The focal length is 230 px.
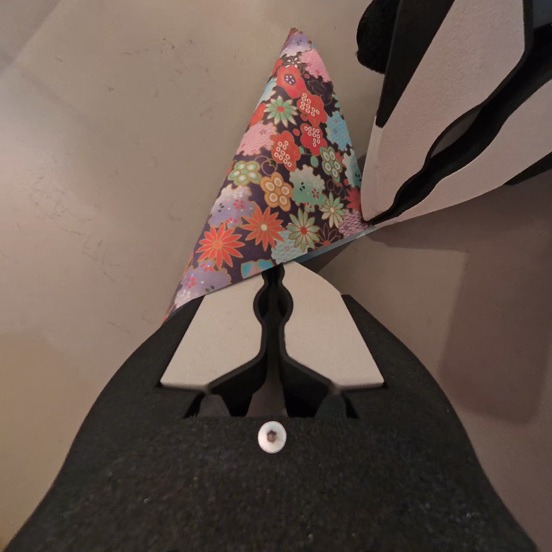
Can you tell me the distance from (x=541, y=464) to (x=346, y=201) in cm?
17.0

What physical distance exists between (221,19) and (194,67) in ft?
0.140

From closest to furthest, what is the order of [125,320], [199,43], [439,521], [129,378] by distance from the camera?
[439,521], [129,378], [125,320], [199,43]

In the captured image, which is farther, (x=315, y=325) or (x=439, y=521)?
(x=315, y=325)

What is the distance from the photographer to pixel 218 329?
80 mm

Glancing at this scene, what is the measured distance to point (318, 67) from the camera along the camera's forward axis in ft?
0.428

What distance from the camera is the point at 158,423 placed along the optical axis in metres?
0.055

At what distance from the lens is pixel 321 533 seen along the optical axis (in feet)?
0.123

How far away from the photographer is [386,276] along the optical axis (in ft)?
0.455

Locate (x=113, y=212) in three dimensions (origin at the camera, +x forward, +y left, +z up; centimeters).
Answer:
(16.2, 11.4, 4.4)

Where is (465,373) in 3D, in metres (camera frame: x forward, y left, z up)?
(0.128, -0.104, -0.054)

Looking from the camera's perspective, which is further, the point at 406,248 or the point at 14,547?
the point at 406,248

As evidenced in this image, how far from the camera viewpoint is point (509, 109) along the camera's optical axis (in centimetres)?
7.7

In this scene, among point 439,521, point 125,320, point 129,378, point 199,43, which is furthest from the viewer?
point 199,43

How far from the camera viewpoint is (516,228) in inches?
5.31

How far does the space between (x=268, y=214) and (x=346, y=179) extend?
2.26 inches

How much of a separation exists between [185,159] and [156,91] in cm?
6.1

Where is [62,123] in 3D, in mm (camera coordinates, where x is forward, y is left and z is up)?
(175, 161, 115)

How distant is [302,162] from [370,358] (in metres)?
0.099

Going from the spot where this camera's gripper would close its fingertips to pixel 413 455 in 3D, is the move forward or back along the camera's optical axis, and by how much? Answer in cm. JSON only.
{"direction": "back", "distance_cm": 9.7}

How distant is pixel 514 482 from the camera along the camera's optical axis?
0.119 metres

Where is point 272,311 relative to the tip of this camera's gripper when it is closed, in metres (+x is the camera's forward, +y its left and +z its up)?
(-0.001, 0.001, -0.032)

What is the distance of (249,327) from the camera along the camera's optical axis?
80 mm

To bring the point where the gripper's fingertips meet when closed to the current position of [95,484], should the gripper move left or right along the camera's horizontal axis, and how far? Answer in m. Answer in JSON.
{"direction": "left", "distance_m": 0.032}

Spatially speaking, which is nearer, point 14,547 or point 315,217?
point 14,547

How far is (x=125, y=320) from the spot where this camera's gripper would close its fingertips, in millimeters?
104

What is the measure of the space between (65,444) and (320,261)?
0.636ft
